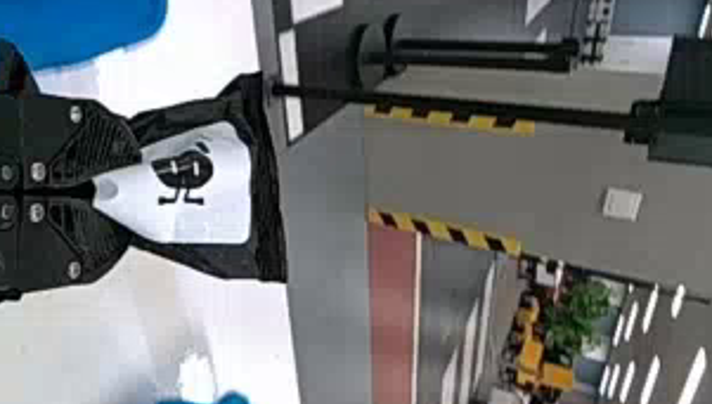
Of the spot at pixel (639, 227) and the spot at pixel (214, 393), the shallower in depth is the spot at pixel (214, 393).
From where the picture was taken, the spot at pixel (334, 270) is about 2.62 metres away.
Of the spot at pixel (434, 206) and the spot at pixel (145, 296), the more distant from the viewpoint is the spot at pixel (434, 206).
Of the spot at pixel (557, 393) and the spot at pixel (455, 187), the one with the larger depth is the spot at pixel (557, 393).
